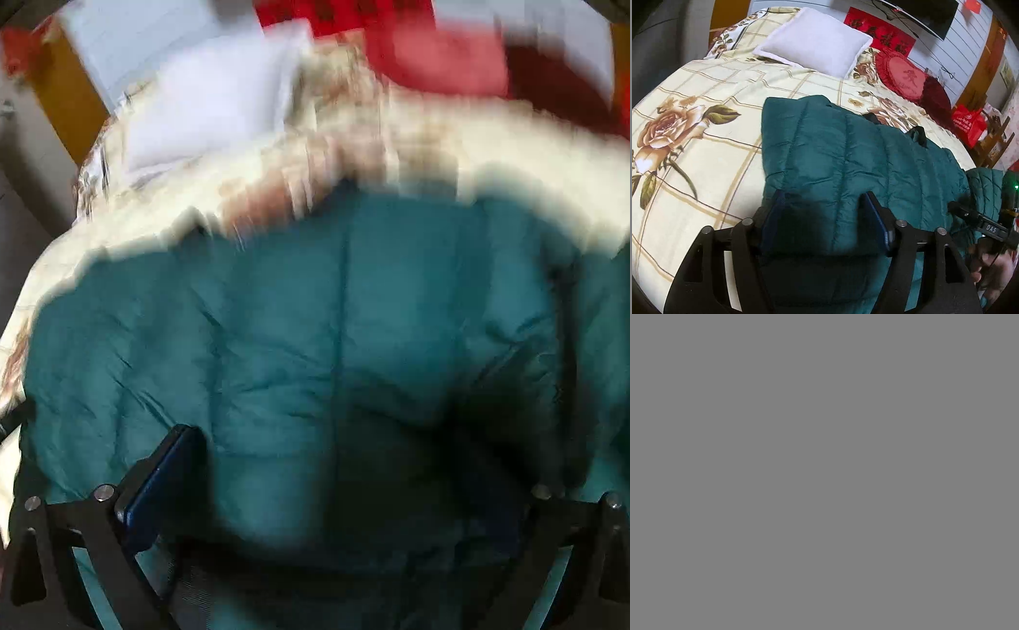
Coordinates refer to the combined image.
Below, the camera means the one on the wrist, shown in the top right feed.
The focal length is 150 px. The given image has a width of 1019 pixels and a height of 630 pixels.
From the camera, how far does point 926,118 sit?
550mm

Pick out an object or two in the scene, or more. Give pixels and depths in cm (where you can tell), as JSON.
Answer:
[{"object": "red heart cushion", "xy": [905, 77], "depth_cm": 72.8}, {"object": "white pillow", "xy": [818, 41], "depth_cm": 44.9}, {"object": "rose-print bedspread", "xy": [704, 145], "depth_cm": 15.7}, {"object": "dark green quilted jacket", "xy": [850, 155], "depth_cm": 13.8}, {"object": "red bag", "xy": [968, 123]}]

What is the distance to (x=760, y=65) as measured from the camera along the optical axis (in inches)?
15.52

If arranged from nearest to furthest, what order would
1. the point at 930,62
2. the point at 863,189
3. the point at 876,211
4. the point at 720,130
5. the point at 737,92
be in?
the point at 876,211
the point at 863,189
the point at 720,130
the point at 737,92
the point at 930,62

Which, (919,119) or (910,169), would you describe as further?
(919,119)

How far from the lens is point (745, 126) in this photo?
0.202 metres

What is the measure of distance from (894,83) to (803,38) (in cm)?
59.8

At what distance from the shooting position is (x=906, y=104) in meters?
0.606

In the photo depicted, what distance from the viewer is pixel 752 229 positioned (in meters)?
0.070

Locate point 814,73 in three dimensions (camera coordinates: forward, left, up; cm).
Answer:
(44.5, 3.3, 28.9)

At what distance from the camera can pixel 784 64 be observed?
0.453m

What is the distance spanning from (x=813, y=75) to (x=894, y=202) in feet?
1.449

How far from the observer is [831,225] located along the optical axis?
10.6 cm

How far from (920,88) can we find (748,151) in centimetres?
103.7

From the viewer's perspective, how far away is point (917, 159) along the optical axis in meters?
0.173

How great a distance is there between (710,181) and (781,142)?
9.9 centimetres

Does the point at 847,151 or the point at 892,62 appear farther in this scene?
the point at 892,62

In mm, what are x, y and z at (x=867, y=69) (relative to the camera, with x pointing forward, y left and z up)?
(705, -245, 501)
